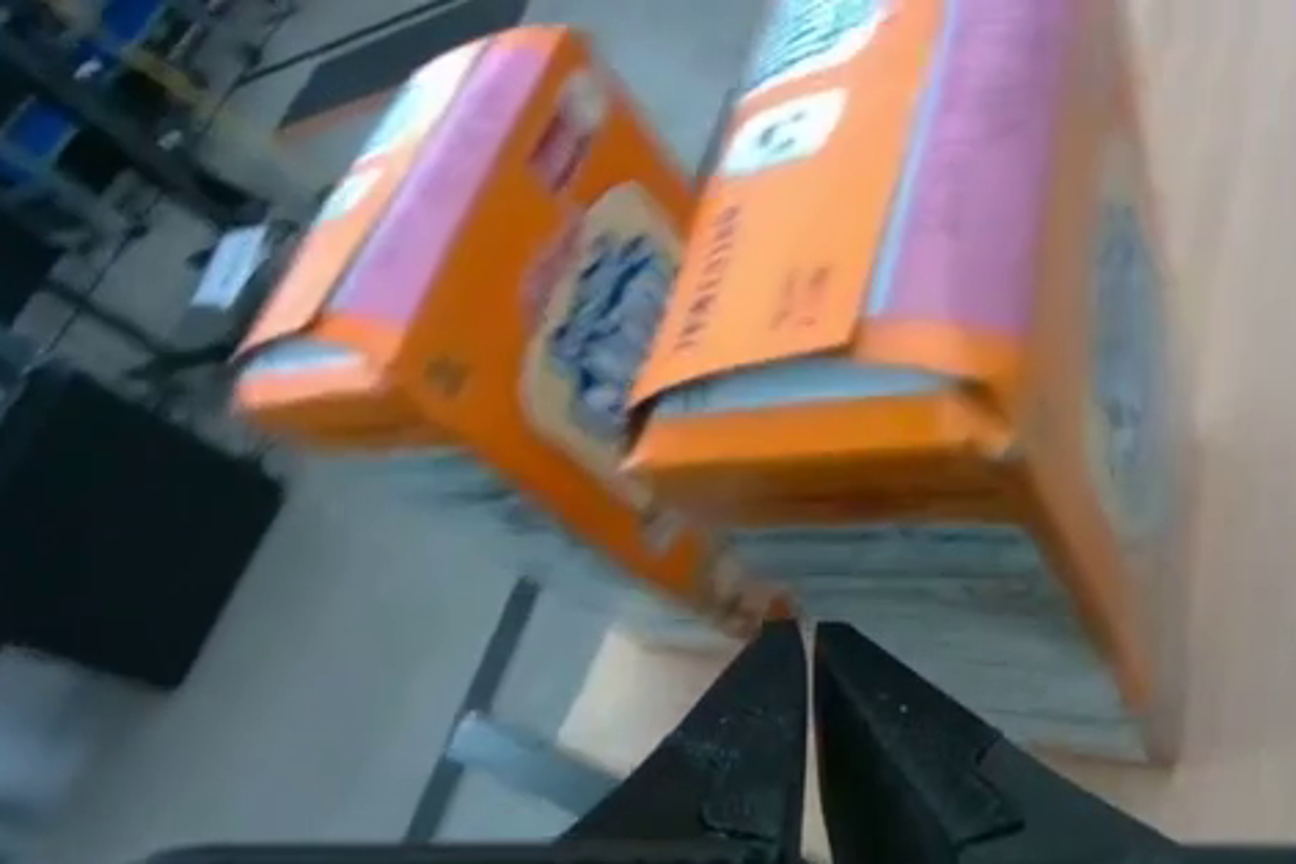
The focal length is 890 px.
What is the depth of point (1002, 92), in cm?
8.5
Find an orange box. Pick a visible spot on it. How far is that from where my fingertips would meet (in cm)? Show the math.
Where the fingertips would meet: pixel (809, 659), depth ≈ 11.0 cm
Orange box: pixel (447, 345), depth ≈ 12.7 cm
Forward = object depth - fingertip depth = 12.7 - 11.0 = 1.7 cm
Right of the fingertips ≈ -5.0 cm
Down from the fingertips ≈ -4.2 cm
Total distance = √(forward² + right² + down²) = √(1.7² + (-5.0)² + (-4.2)²) = 6.7 cm
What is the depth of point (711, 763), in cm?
6.9
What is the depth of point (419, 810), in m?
1.53
